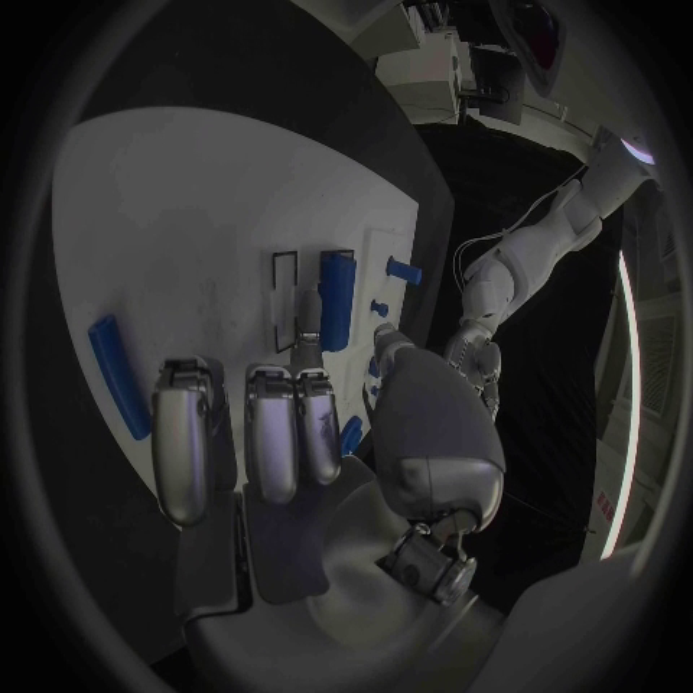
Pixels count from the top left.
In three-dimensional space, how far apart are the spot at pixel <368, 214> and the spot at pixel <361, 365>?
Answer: 16.0 cm.
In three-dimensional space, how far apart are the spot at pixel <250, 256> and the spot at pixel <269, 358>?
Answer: 6.5 cm.
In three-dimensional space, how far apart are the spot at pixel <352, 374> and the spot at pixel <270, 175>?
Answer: 21.0 cm.
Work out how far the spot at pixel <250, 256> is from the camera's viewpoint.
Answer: 10.9 cm.
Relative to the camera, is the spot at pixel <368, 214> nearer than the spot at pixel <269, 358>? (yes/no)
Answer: No.
